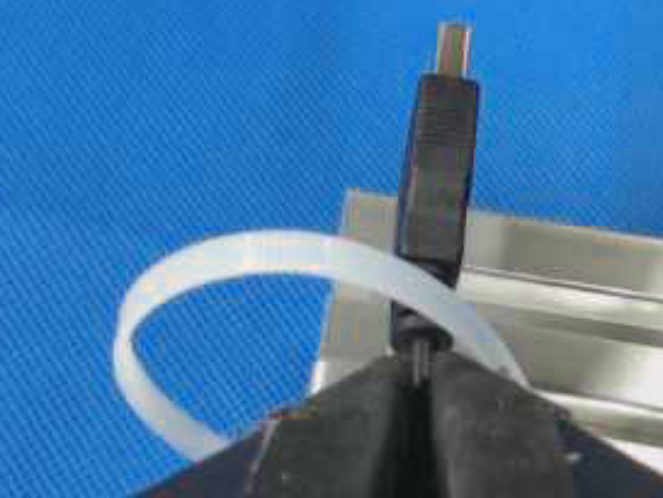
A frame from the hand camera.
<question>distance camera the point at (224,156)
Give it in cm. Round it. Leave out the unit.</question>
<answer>25</answer>
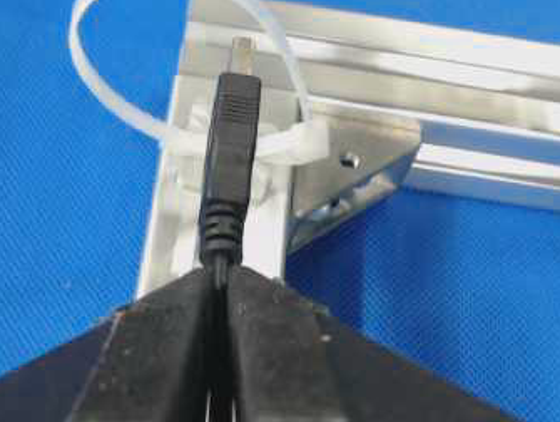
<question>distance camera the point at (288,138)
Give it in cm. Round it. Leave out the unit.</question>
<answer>22</answer>
